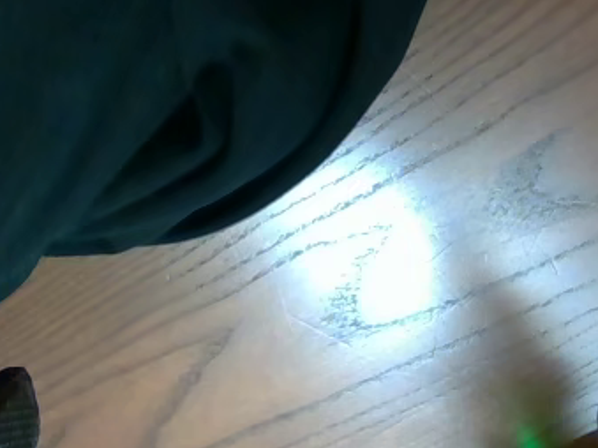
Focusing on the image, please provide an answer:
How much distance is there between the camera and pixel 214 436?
30.5 cm

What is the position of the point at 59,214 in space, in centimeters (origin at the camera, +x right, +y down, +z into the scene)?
(-9.3, -0.4, 22.5)

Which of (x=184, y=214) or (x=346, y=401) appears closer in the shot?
(x=184, y=214)

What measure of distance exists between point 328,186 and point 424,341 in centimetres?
9.3

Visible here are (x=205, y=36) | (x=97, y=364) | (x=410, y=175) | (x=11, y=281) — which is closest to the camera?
(x=205, y=36)

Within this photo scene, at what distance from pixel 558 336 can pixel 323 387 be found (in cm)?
11.4

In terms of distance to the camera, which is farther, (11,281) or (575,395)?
(575,395)

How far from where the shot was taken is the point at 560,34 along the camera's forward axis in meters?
0.196

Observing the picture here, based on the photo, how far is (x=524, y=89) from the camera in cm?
20.6

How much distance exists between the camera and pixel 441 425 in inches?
11.68

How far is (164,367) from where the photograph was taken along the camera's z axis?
0.924 feet

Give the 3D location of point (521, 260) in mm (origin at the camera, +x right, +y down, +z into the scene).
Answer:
(96, 16, 244)

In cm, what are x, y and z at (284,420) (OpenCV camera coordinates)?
(-0.7, 10.1, 29.7)

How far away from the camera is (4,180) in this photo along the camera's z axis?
219mm

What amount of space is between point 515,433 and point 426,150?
17.0cm

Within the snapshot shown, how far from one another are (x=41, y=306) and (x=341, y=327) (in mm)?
137

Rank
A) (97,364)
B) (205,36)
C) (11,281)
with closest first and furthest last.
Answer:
(205,36) → (11,281) → (97,364)

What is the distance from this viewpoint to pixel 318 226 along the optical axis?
0.785 ft

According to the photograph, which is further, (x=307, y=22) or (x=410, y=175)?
(x=410, y=175)

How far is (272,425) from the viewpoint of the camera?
300mm

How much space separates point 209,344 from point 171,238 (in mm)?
61

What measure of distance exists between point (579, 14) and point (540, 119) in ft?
0.127

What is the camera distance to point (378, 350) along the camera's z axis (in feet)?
0.893
